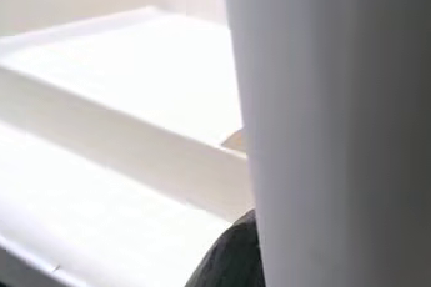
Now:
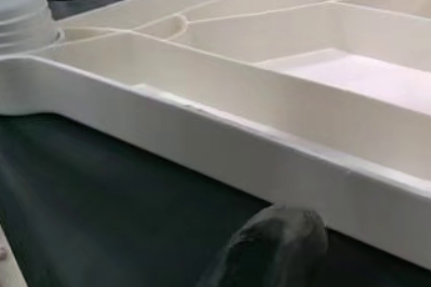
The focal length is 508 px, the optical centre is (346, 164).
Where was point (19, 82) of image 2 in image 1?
out of view
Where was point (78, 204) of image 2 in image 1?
out of view
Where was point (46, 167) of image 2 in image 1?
out of view
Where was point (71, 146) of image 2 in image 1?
out of view
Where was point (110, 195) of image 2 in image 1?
out of view
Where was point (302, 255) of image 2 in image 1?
on the gripper
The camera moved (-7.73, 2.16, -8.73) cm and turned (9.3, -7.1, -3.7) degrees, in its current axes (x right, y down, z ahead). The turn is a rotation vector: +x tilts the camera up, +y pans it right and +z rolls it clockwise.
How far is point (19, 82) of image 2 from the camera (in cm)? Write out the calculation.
Same point in image 1: out of view, so can't triangulate
Estimated depth ≈ 24.5 cm
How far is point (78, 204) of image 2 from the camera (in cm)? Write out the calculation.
Same point in image 1: out of view, so can't triangulate
Estimated depth ≈ 20.3 cm
